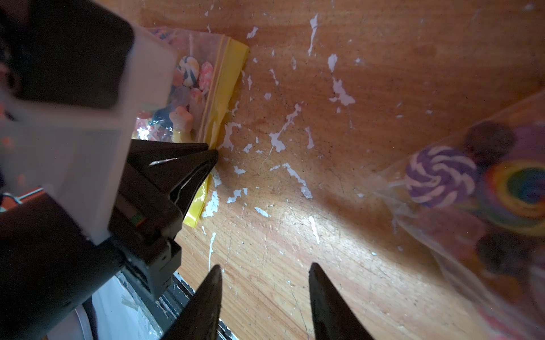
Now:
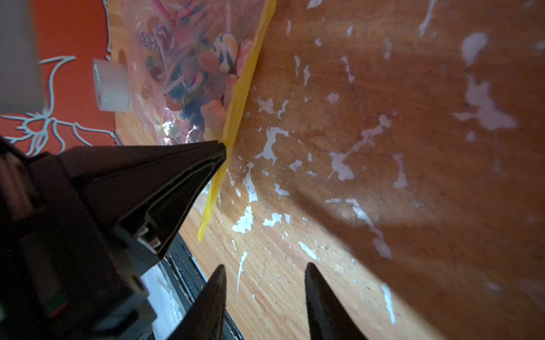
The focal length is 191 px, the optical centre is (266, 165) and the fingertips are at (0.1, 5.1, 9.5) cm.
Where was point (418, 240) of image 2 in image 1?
[323, 179]
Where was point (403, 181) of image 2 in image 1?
[311, 143]
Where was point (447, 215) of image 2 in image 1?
[335, 159]
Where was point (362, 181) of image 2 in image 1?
[290, 149]
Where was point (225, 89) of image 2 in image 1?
[190, 100]
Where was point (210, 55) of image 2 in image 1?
[176, 72]
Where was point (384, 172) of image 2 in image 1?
[301, 140]
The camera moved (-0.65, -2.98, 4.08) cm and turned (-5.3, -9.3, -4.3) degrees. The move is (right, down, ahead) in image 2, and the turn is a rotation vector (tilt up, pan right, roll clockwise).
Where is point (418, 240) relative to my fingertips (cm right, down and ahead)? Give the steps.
Same point in image 1: (323, 179)
Lens distortion: small
Without the rotation = (323, 179) rotated by (5.3, 9.3, 4.3) degrees = (358, 167)
Disparity in y = 167 - 240 = -73 px
Pixels from centre = 167 - 165 = 2 px
Depth = (focal length * move down - pixels from centre * move ahead) / disparity = (191 * (-2.98) - 2 * 4.08) / (-73) = (-569.18 - 8.16) / (-73) = -577.34 / (-73) = 7.9 cm
Right of the camera ≈ 6.3 cm
Down from the camera ≈ 2.9 cm
From the fingertips = (right, down, depth) - fingertips = (6.3, 2.9, 7.9) - (0.1, 5.1, 9.5) = (6.2, -2.2, -1.6) cm
Between the fingers? no
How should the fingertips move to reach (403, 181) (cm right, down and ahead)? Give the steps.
Same point in image 1: (311, 143)
Lens distortion: small
Without the rotation = (311, 143) rotated by (5.3, 9.3, 4.3) degrees = (349, 128)
Disparity in x = 349 - 403 = -54 px
Pixels from centre = 349 - 266 = 83 px
Depth = (focal length * move right - pixels from centre * move ahead) / disparity = (191 * (-0.65) - 83 * 4.08) / (-54) = (-124.15 - 338.64) / (-54) = -462.79 / (-54) = 8.6 cm
Right of the camera = (x - centre x) * depth / focal length = (403 - 266) * 8.6 / 191 = 6.2 cm
Down from the camera = (y - centre y) * depth / focal length = (181 - 165) * 8.6 / 191 = 0.7 cm
From the fingertips = (right, down, depth) - fingertips = (6.2, 0.7, 8.6) - (0.1, 5.1, 9.5) = (6.1, -4.4, -0.9) cm
Between the fingers? no
